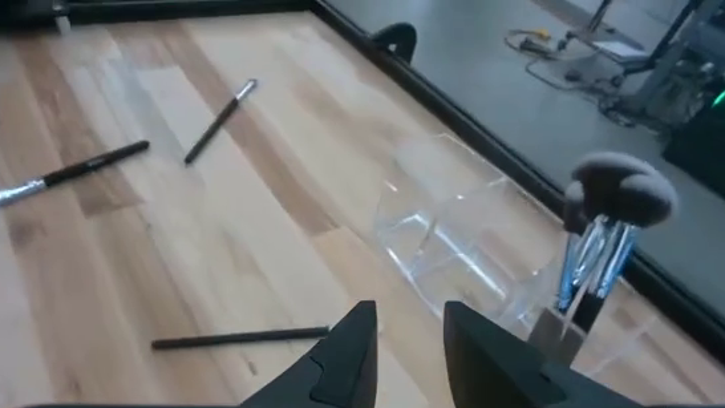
Quick one: depth of the silver ferrule at pixel (0, 198)? -> Roughly 291 mm
If I wanted my jaws lined up with the silver ferrule at pixel (0, 198), how far would I slide sideways? -> 262 mm left
